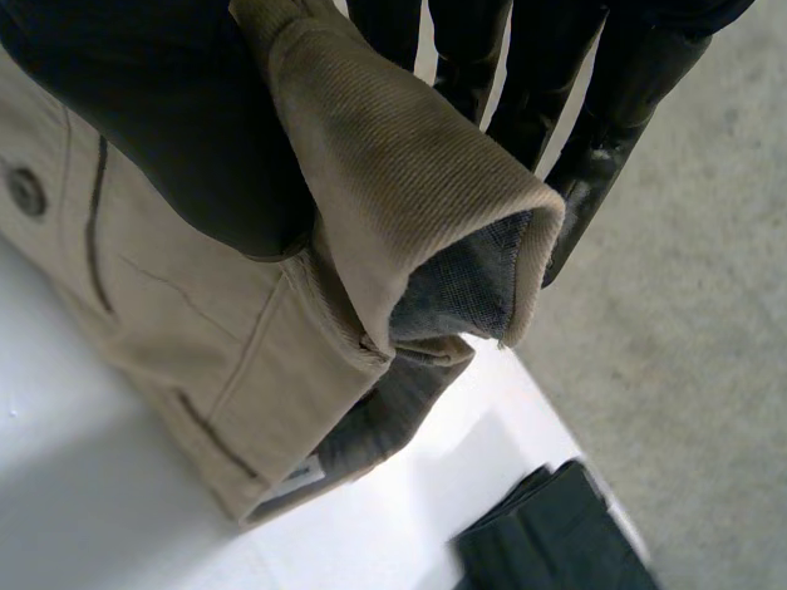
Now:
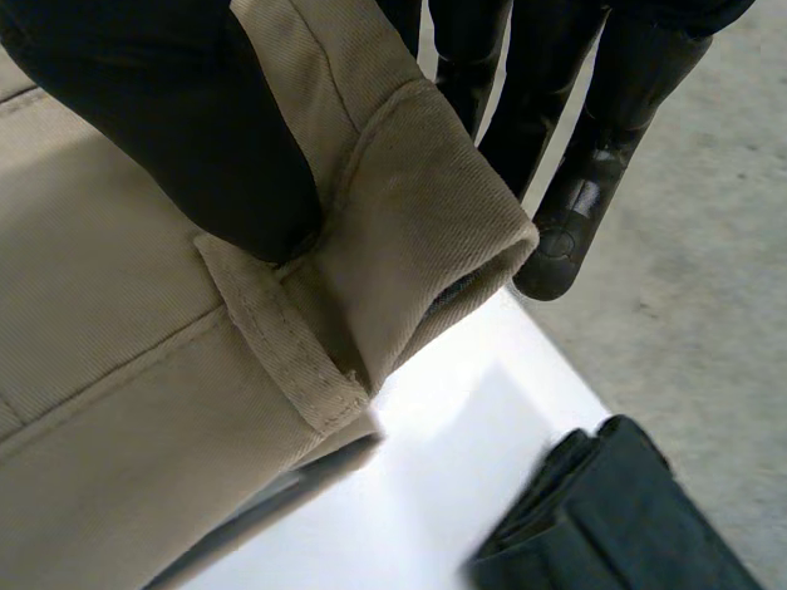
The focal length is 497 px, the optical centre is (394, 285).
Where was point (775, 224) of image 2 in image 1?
[723, 324]
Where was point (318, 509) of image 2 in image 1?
[367, 489]
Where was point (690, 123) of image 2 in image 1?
[663, 239]
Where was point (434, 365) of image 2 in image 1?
[446, 407]
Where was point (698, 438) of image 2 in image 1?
[656, 487]
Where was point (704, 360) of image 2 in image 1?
[664, 425]
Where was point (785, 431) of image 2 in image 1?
[724, 489]
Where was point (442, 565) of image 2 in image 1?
[437, 536]
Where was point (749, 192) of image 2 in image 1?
[705, 297]
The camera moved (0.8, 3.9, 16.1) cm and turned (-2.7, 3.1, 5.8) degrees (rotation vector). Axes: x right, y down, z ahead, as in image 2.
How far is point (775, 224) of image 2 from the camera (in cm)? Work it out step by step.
Match in image 1: (723, 324)
Lens distortion: small
Without the rotation = (723, 324) rotated by (2.7, -3.1, -5.8) degrees = (686, 269)
Shift in x = 686 − 775 = -89 px
Pixels from centre = 686 − 394 = 292 px
Depth = (focal length × move right − pixels from centre × move ahead) ÷ shift = (497 × 0.8 − 292 × 16.1) ÷ (-89) = (397.6 − 4701.2) ÷ (-89) = -4303.6 ÷ (-89) = 48.4 cm
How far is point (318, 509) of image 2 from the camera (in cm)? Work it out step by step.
Match in image 1: (367, 489)
Lens distortion: small
Without the rotation = (367, 489) rotated by (2.7, -3.1, -5.8) degrees = (360, 466)
Shift in y = 466 − 509 = -43 px
Pixels from centre = 466 − 285 = 181 px
Depth = (focal length × move down − pixels from centre × move ahead) ÷ shift = (497 × 3.9 − 181 × 16.1) ÷ (-43) = (1938.3 − 2914.1) ÷ (-43) = -975.8 ÷ (-43) = 22.7 cm
